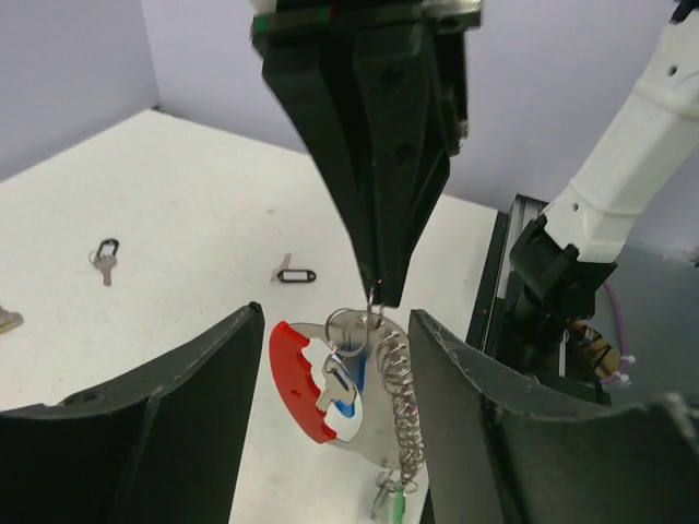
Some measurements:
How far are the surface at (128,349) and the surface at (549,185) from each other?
65.7 cm.

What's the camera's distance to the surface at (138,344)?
45.1 cm.

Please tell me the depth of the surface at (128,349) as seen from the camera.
44.5 cm.

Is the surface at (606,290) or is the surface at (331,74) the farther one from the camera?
The surface at (606,290).

